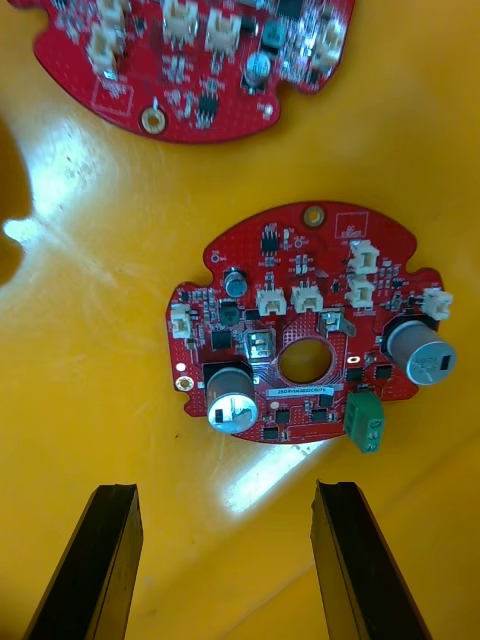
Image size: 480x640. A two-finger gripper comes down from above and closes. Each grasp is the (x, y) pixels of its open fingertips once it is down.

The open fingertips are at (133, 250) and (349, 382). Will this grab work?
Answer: No

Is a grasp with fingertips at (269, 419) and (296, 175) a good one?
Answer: Yes

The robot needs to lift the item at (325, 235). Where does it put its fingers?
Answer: [[249, 454], [466, 354]]

